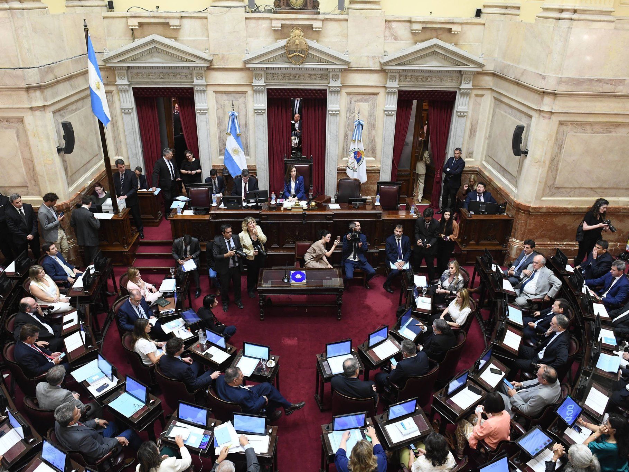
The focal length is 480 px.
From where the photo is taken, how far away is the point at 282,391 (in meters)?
6.65

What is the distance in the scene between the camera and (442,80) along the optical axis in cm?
1077

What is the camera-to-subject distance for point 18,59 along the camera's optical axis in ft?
25.3

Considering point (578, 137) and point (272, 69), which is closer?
point (578, 137)

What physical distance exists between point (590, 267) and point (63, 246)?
30.0 ft

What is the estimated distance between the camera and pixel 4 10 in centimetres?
749

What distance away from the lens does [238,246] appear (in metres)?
8.25

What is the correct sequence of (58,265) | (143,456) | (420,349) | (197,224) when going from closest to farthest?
1. (143,456)
2. (420,349)
3. (58,265)
4. (197,224)

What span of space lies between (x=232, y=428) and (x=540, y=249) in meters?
7.29

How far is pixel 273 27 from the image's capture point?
10114 mm

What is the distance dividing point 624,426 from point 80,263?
895cm

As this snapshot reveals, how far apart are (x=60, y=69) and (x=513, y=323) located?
8663 mm

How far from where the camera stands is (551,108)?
8.53 meters

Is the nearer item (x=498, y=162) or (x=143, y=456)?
(x=143, y=456)

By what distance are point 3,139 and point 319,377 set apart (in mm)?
6655

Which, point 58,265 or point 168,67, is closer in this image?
point 58,265

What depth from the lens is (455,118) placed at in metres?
11.1

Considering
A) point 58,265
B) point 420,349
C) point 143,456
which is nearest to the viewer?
point 143,456

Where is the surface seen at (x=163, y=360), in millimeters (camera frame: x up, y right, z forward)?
(-1470, -1782, 5724)

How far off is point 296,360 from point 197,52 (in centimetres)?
677

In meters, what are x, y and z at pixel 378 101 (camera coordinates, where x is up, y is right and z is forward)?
(3.05, 1.44, 10.90)

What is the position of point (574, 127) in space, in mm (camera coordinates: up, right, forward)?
(1970, 4715, 8694)

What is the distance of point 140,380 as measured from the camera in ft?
21.2
